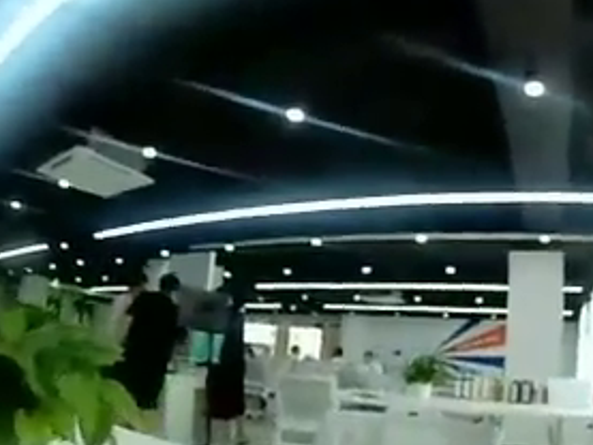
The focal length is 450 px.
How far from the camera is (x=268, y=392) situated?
15.085 ft

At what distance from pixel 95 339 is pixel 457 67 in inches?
111.41

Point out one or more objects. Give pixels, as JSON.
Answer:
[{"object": "potted plant", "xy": [5, 401]}]

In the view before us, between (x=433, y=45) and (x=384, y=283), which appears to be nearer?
(x=433, y=45)

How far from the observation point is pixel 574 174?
137.83 inches

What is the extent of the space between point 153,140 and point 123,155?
0.305 metres

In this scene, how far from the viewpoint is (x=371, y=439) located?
95.3 centimetres

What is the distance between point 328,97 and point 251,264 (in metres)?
2.799

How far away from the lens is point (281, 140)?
376.2 centimetres

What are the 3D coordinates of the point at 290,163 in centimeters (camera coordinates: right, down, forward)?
(-6.8, -52.9, 407.0)

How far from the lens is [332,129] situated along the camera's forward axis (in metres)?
3.569

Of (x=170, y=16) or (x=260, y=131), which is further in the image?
(x=260, y=131)

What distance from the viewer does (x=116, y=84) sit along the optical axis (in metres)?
3.177

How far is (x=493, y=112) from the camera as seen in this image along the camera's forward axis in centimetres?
308.1

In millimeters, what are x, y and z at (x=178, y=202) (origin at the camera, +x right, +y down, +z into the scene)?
(-1277, -254, 4824)

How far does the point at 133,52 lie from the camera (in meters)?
2.879

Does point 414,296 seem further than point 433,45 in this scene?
Yes

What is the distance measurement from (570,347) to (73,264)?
6.337 meters
